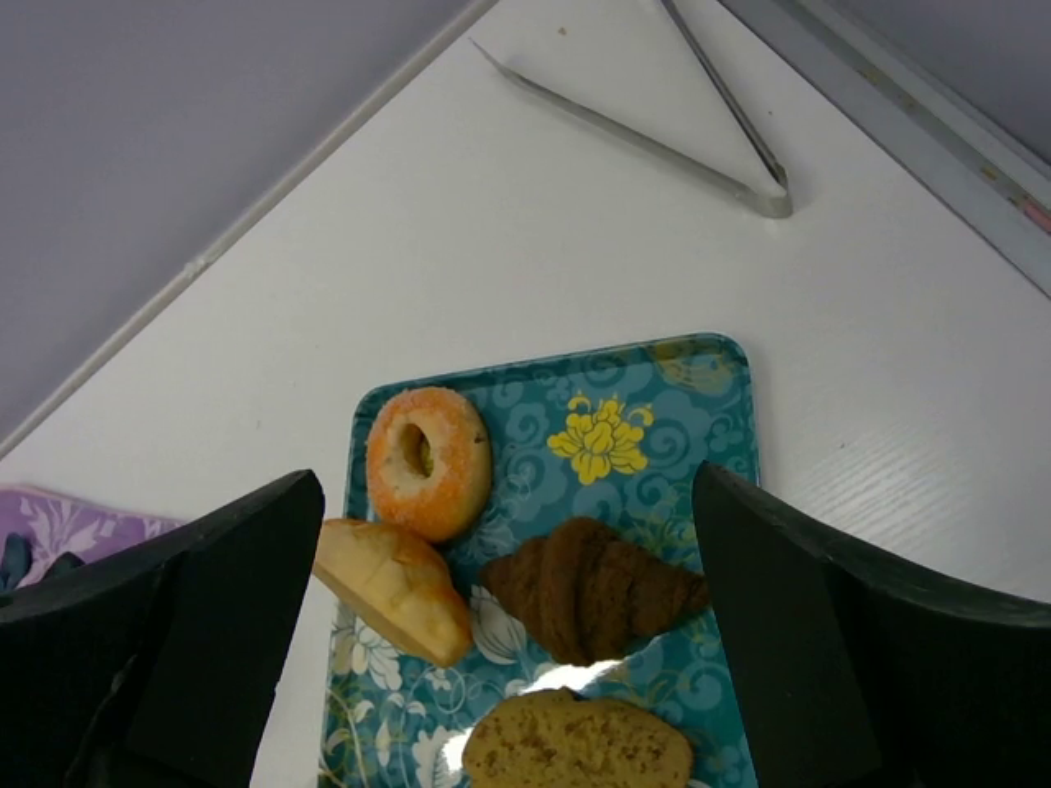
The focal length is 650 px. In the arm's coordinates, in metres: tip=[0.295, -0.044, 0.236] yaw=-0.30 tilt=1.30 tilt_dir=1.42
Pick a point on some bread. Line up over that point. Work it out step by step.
Bread: pixel (542, 739)
Going straight down, the gripper lands at: (722, 575)
Error right in the picture ≈ -0.087 m
Error up in the picture ≈ -0.074 m
Picture right, in the arm's axes = (cos(yaw), sin(yaw)) = (cos(-0.30), sin(-0.30)) = (0.955, -0.296)
Picture up, in the arm's axes = (-sin(yaw), cos(yaw)) = (0.296, 0.955)
Move = error right × picture right + error up × picture up = -0.087 × (0.955, -0.296) + (-0.074) × (0.296, 0.955) = (-0.105, -0.045) m
Goal = tip + move = (0.295, -0.044) + (-0.105, -0.045) = (0.190, -0.089) m
Distance to move = √((-0.105)² + (-0.045)²) = 0.114 m
Lined up before the move (within 0.02 m)? 0.114 ≥ 0.02, so no
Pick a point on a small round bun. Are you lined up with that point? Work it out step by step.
Small round bun: pixel (429, 458)
Going straight down, the gripper lands at: (722, 575)
Error right in the picture ≈ -0.162 m
Error up in the picture ≈ 0.078 m
Picture right, in the arm's axes = (cos(yaw), sin(yaw)) = (cos(-0.30), sin(-0.30)) = (0.955, -0.296)
Picture up, in the arm's axes = (-sin(yaw), cos(yaw)) = (0.296, 0.955)
Move = error right × picture right + error up × picture up = -0.162 × (0.955, -0.296) + 0.078 × (0.296, 0.955) = (-0.132, 0.122) m
Goal = tip + move = (0.295, -0.044) + (-0.132, 0.122) = (0.163, 0.078) m
Distance to move = √((-0.132)² + 0.122²) = 0.180 m
Lined up (within 0.02 m)? 0.180 ≥ 0.02, so no
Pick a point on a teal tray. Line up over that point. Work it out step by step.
Teal tray: pixel (662, 406)
Going straight down, the gripper lands at: (722, 575)
Error right in the picture ≈ -0.021 m
Error up in the picture ≈ 0.091 m
Picture right, in the arm's axes = (cos(yaw), sin(yaw)) = (cos(-0.30), sin(-0.30)) = (0.955, -0.296)
Picture up, in the arm's axes = (-sin(yaw), cos(yaw)) = (0.296, 0.955)
Move = error right × picture right + error up × picture up = -0.021 × (0.955, -0.296) + 0.091 × (0.296, 0.955) = (0.007, 0.093) m
Goal = tip + move = (0.295, -0.044) + (0.007, 0.093) = (0.302, 0.049) m
Distance to move = √(0.007² + 0.093²) = 0.093 m
Lined up before the move (within 0.02 m)? 0.093 ≥ 0.02, so no
